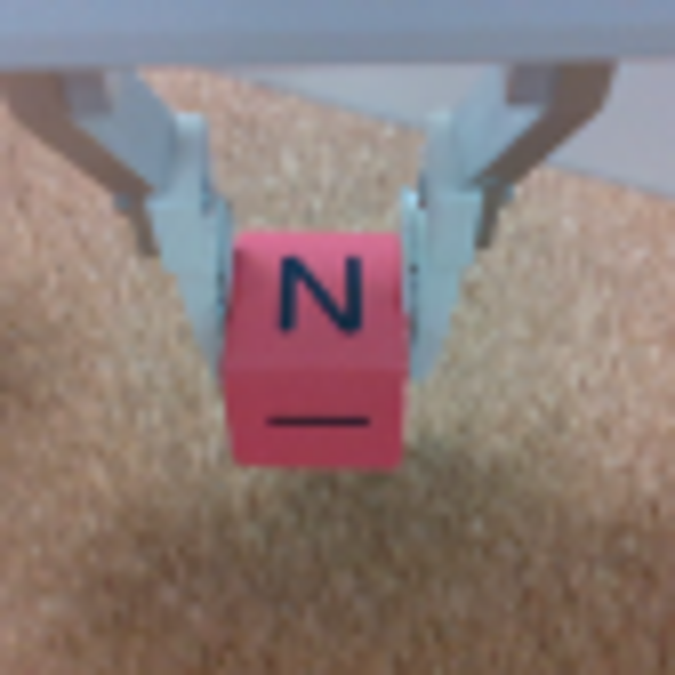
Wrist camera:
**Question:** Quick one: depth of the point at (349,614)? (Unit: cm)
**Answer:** It's 19.2 cm away.

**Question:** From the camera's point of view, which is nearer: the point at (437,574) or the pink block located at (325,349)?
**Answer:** The pink block located at (325,349) is nearer.

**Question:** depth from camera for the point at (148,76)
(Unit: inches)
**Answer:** Roughly 12.7 in from the viewpoint.

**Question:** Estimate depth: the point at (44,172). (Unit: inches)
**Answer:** Roughly 11.3 in.

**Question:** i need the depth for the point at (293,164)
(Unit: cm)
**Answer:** Depth: 29.1 cm.

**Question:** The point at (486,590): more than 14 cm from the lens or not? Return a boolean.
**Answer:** True

